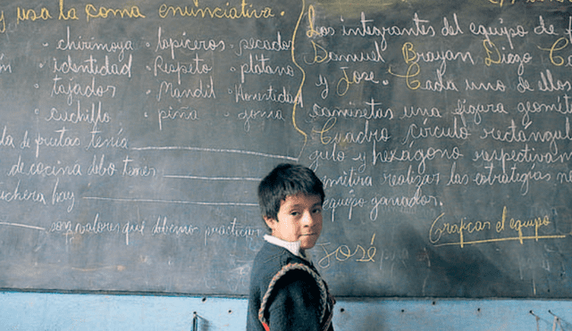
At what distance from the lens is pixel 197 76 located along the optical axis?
7.07ft

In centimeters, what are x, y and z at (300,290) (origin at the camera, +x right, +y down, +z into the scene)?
(4, 38, 127)

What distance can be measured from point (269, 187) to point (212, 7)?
1.17 metres

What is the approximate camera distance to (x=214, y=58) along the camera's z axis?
2156 millimetres

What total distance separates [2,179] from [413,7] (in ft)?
7.47

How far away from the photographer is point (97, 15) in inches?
86.3

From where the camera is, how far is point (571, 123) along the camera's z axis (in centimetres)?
206

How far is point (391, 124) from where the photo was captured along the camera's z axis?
2.10 metres

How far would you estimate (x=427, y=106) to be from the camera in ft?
6.89

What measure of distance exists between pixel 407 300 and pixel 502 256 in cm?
51

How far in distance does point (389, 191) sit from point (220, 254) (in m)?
0.90

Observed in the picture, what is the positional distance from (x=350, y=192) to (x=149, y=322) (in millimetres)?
1196

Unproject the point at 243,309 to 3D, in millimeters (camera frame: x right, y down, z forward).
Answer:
(-210, 712, 2074)

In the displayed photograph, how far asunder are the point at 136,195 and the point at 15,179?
2.09 ft

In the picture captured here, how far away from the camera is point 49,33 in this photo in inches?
86.4

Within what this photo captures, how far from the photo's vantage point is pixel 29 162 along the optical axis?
2152 mm

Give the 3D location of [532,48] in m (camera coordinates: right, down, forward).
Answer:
(1.23, -0.59, 2.09)

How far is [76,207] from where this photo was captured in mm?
2129
